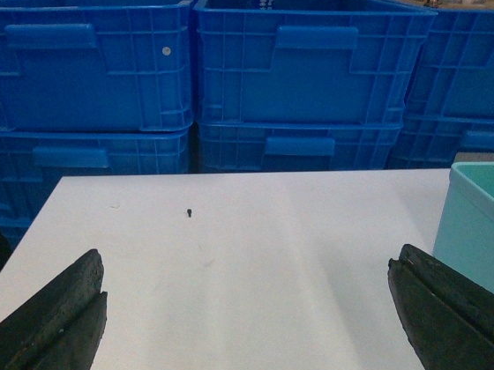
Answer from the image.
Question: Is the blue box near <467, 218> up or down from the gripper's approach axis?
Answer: down

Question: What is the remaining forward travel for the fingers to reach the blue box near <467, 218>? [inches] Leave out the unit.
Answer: 6.2

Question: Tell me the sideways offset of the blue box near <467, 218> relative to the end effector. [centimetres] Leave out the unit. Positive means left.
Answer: -19.5

